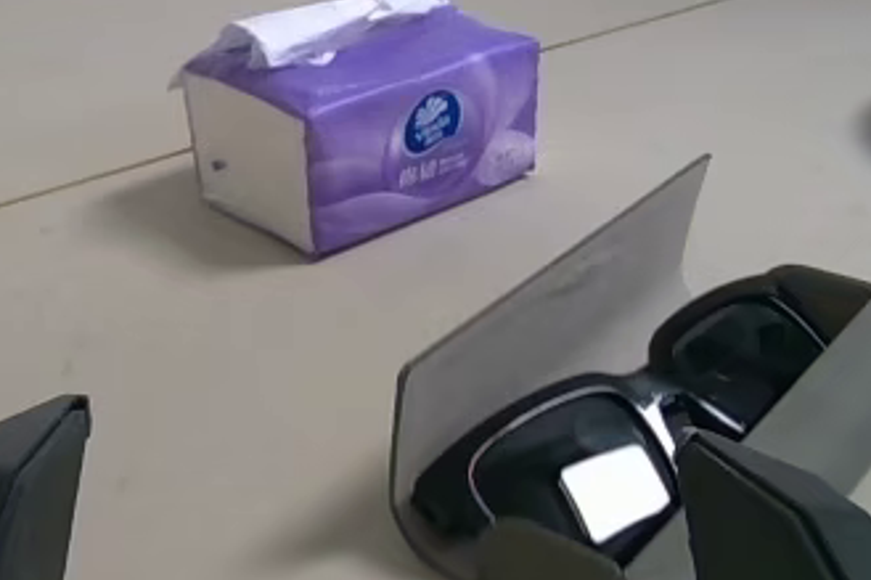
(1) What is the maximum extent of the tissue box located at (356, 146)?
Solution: End to end, the tissue box located at (356, 146) spans about 14.7 cm.
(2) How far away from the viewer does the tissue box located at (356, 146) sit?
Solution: The z-distance from the camera to the tissue box located at (356, 146) is 39.6 cm.
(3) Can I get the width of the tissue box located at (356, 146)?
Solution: The tissue box located at (356, 146) measures 7.8 cm across.
